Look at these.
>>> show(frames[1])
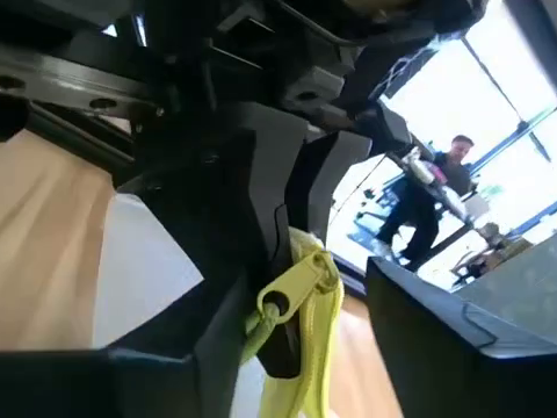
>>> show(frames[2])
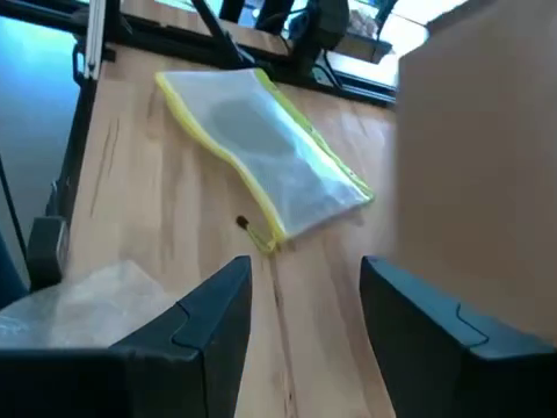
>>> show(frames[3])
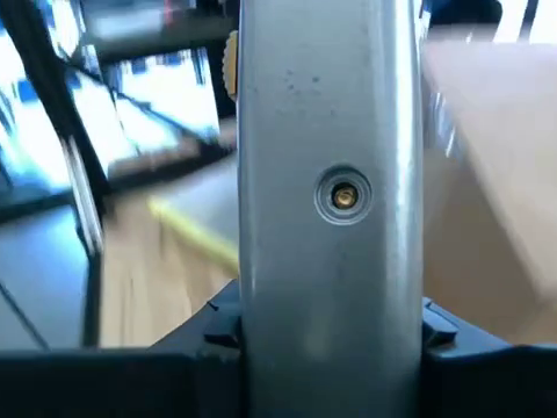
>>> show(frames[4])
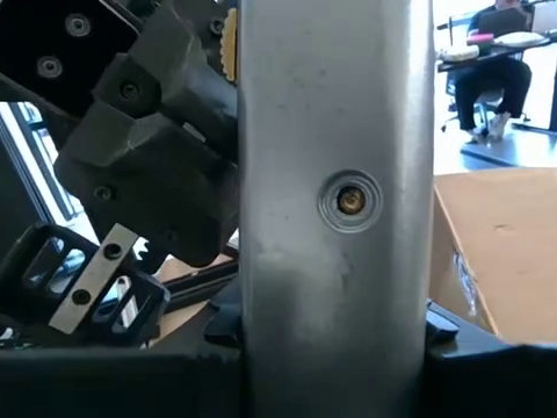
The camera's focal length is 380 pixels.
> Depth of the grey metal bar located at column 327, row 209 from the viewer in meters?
0.06
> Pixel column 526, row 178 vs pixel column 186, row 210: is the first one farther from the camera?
yes
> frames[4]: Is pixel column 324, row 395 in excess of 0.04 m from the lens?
yes
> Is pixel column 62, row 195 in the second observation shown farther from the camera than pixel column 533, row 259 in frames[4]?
yes
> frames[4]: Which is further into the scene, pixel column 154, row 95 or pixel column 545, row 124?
pixel column 545, row 124
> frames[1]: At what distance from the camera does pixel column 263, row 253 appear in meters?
0.11
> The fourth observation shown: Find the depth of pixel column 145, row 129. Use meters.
0.13
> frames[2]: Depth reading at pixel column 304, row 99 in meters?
0.74
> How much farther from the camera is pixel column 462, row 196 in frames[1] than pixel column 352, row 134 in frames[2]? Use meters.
2.06
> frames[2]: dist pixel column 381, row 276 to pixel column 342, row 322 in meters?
0.40
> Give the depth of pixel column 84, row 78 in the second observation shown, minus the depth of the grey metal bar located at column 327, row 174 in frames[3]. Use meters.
0.49
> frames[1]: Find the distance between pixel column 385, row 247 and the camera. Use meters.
3.27
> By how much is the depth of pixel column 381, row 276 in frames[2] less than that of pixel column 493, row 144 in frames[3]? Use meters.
0.14
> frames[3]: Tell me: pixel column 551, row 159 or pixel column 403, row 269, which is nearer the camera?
pixel column 403, row 269
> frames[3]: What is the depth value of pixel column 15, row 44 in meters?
0.46
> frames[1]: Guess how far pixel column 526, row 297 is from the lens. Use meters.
1.70
